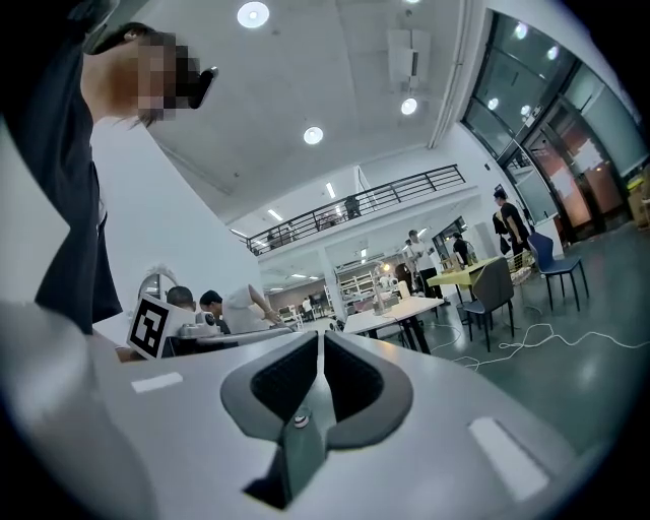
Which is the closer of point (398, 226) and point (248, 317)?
point (248, 317)

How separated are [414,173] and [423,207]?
134.7cm

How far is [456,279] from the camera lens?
5.137ft

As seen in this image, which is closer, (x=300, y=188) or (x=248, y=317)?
(x=248, y=317)

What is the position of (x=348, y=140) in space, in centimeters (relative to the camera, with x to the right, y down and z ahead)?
(86.9, -370.6, 421.2)

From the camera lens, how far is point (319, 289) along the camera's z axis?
701.7 cm

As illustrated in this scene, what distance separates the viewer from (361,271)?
20.444ft

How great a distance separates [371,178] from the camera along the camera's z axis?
440.4 cm

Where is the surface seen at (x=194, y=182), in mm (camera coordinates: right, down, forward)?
(-4242, -2514, 4033)

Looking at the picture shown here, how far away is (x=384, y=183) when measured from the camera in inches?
166.49

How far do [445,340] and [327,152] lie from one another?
5.427 m

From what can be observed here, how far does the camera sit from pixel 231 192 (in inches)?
193.28

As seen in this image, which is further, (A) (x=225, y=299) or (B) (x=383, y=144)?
(B) (x=383, y=144)

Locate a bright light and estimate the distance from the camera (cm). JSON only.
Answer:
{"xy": [385, 269], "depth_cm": 123.1}

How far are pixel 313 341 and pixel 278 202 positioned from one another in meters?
6.503

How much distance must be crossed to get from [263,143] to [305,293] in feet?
19.745

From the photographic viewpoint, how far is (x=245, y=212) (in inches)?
223.70

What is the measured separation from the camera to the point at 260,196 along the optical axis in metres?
5.326
